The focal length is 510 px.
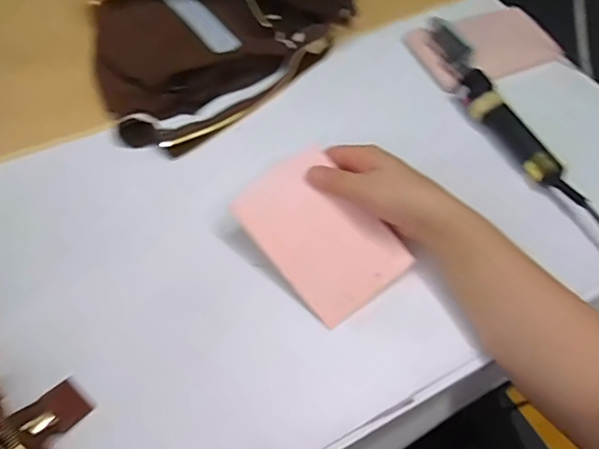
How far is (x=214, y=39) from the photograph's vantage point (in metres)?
0.624

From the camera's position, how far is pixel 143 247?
0.497 m

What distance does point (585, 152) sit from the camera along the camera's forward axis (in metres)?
0.533

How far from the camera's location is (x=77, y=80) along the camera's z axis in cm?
82.5

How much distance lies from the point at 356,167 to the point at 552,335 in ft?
0.705

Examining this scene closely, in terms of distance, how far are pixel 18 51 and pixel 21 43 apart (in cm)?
1.3

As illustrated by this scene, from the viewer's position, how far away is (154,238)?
1.648 ft

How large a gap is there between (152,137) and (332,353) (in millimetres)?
296

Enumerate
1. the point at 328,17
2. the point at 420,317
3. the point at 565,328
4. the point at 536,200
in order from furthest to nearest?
1. the point at 328,17
2. the point at 536,200
3. the point at 420,317
4. the point at 565,328

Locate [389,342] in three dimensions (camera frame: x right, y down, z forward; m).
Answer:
(0.085, 0.112, 0.481)

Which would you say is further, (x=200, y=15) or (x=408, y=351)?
(x=200, y=15)

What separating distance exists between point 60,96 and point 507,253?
0.713 m

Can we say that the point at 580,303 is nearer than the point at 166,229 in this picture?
Yes

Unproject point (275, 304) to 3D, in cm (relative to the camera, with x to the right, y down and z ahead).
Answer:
(-2.3, 7.8, 49.6)

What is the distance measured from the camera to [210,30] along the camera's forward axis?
626 mm

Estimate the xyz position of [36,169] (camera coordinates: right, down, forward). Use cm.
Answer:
(-26.2, -5.5, 52.0)

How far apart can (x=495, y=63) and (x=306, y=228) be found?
0.343 m

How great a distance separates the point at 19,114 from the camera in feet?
2.580

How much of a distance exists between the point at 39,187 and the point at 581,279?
0.551m

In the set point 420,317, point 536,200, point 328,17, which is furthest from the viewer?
point 328,17

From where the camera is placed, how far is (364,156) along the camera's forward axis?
0.460m

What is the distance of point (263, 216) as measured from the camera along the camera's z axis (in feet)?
1.549

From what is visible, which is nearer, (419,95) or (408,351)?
(408,351)
